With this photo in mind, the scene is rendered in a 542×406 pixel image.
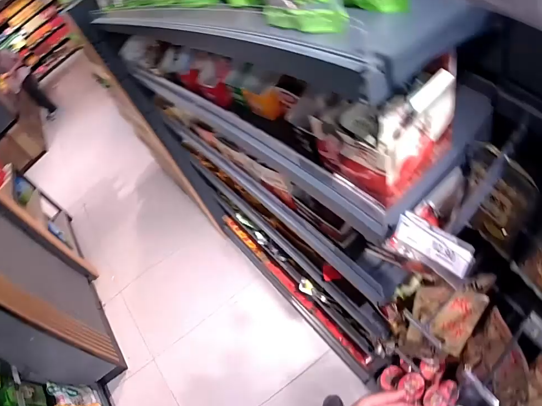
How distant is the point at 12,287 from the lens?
1186mm

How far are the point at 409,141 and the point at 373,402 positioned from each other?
0.369 m

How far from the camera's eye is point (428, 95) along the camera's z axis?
0.380 meters

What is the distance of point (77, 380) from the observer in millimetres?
1508

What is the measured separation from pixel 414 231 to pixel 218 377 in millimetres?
1552

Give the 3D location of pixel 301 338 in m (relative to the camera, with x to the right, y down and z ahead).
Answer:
(0.168, 0.676, 1.618)

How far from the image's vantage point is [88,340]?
1581mm

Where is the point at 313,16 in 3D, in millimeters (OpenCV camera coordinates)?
(51, -192, 314)

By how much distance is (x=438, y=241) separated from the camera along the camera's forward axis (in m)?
0.357

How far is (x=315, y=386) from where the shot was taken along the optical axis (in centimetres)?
141.7

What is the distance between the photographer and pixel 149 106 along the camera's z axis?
4.536ft

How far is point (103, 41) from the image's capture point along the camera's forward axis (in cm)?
108.6

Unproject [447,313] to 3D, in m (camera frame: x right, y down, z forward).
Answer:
(0.406, 0.234, 0.666)

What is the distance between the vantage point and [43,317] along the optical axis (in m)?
1.304
